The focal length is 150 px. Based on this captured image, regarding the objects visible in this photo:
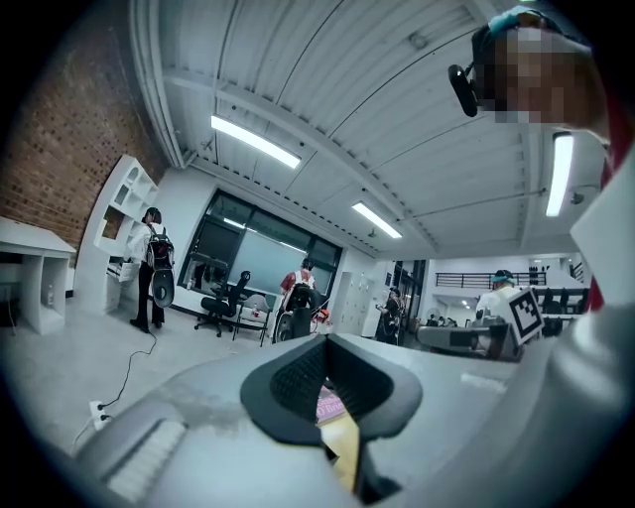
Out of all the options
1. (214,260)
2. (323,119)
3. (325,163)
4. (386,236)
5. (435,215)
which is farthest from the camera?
(386,236)

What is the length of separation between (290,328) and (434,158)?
217.9 centimetres

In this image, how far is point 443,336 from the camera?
16.3 centimetres

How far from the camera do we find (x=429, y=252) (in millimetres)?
3250

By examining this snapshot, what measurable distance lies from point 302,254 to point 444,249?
3.490 m

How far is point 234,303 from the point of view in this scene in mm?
2328

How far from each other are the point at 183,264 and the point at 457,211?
4.953m

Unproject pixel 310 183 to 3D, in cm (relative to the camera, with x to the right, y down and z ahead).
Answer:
(-20.8, -132.5, 245.3)

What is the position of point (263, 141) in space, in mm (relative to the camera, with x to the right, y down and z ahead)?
(-650, -1305, 1352)

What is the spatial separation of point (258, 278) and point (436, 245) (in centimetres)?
416.2

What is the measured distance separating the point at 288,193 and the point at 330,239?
1668 millimetres

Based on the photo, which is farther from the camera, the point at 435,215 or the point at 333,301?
the point at 333,301

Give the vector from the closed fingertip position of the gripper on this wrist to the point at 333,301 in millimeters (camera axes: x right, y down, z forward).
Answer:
(303, 1060, 3686)

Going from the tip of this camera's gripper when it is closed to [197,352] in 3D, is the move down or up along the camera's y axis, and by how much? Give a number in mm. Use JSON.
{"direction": "down", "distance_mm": 1066}

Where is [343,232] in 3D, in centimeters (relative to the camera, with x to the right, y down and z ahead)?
(58.3, -68.8, 391.9)

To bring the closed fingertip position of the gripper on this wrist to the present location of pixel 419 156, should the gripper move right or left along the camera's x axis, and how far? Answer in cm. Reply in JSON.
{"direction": "right", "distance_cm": 111.4}

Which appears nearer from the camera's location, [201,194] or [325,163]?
[325,163]

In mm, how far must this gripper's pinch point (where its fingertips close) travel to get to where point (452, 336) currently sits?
184

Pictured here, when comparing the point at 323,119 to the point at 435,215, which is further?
the point at 435,215

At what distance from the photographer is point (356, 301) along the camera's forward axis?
3.650 m

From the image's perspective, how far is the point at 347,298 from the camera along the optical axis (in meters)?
3.500

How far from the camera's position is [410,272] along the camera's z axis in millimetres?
5128

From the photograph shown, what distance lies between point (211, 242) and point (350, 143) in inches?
121.11

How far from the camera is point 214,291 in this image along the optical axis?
264.3 centimetres

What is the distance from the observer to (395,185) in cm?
192.2

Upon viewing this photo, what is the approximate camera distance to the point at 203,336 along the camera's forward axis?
168.6cm

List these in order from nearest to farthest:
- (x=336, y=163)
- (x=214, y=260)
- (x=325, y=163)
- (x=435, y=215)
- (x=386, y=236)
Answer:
1. (x=336, y=163)
2. (x=325, y=163)
3. (x=435, y=215)
4. (x=214, y=260)
5. (x=386, y=236)
